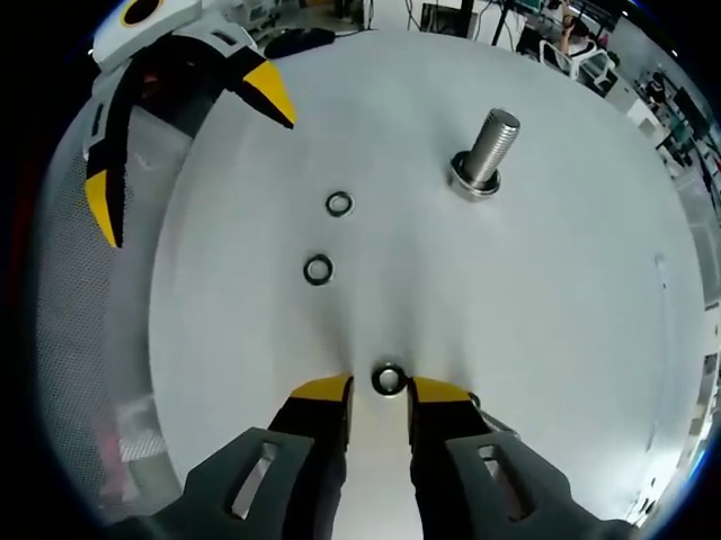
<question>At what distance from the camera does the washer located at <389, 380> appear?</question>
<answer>Around 4.7 inches.</answer>
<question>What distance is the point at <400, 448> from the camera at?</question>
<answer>I'd say 4.3 inches.</answer>
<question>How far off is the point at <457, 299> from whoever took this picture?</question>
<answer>Somewhere near 5.2 inches.</answer>
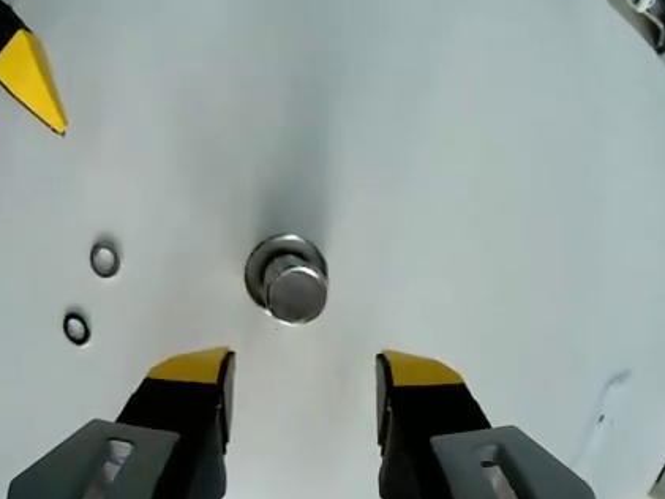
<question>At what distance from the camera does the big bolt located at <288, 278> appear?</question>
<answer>Around 3.7 inches.</answer>
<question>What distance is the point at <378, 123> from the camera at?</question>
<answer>I'd say 6.6 inches.</answer>
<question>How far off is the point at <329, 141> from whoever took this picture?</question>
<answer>Somewhere near 6.4 inches.</answer>
